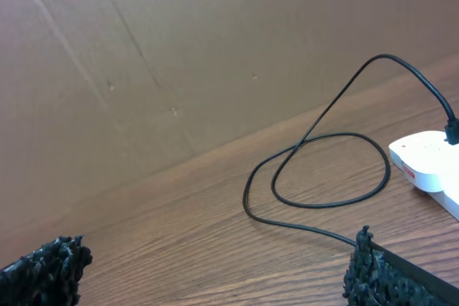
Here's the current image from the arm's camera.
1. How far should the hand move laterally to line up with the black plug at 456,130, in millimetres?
Right by 219 mm.
